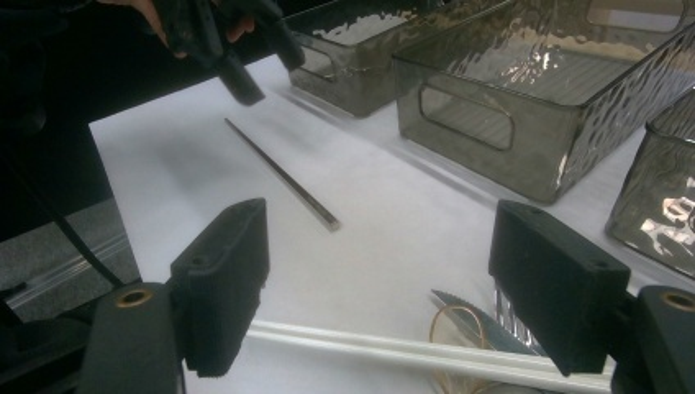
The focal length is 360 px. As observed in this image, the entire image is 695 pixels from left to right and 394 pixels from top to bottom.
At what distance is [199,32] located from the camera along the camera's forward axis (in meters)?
0.252

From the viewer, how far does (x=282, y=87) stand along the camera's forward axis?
462mm

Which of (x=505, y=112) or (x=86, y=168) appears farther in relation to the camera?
(x=86, y=168)

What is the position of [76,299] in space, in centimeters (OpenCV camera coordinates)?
(-78.2, 29.6, 102.0)

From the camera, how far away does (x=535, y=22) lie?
0.394m

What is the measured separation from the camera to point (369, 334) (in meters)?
0.197

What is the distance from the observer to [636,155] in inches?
7.22

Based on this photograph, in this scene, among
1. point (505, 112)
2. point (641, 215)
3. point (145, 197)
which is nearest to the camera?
point (641, 215)

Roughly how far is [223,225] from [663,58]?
308mm

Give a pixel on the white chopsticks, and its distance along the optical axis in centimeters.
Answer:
(394,350), 18.8 centimeters

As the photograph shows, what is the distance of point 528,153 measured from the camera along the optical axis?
0.230 metres

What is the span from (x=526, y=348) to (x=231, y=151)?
12.06 inches

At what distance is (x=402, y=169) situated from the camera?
30.0 centimetres

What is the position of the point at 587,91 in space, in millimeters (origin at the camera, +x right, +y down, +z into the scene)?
(234, -103, 344)

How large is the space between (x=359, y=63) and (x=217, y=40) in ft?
0.430

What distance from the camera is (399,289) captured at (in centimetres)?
21.4

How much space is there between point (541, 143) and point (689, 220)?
0.262ft

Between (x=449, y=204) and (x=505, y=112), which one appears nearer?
(x=505, y=112)
